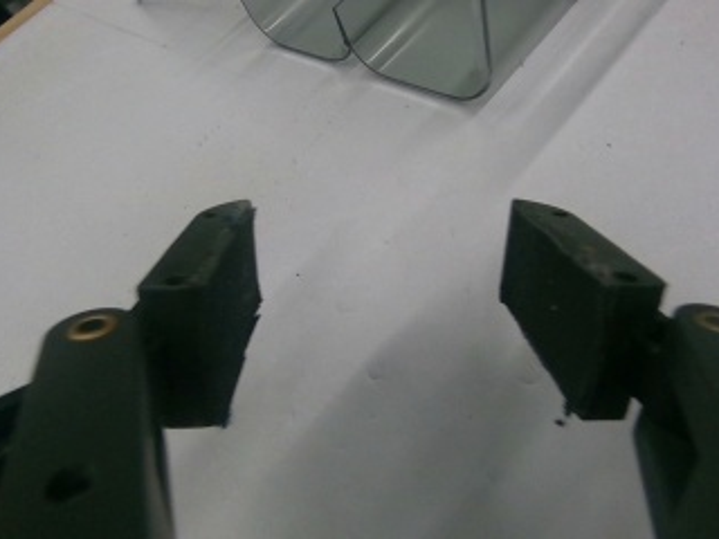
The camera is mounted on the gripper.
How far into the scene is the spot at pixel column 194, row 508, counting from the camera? It's roughly 5 inches from the lens.
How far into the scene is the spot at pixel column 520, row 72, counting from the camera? It's roughly 6 inches from the lens.
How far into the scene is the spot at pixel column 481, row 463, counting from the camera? It's roughly 4 inches from the lens.
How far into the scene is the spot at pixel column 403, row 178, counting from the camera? It's roughly 6 inches from the lens.
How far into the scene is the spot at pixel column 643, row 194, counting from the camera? It's roughly 5 inches from the lens.
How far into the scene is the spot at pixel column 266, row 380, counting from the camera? It's roughly 5 inches from the lens.
